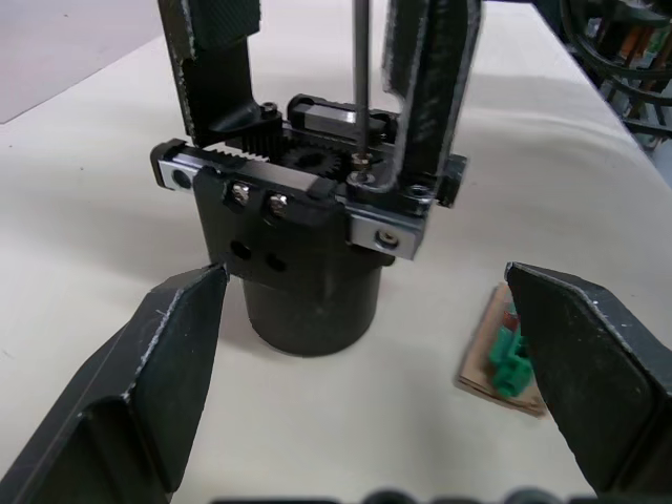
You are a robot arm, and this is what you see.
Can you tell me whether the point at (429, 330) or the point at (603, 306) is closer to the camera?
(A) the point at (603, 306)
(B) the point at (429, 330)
(A)
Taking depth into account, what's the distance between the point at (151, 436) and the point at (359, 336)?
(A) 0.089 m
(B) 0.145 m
(A)
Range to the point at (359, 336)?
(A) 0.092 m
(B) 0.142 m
(B)
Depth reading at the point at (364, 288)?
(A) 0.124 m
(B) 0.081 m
(A)
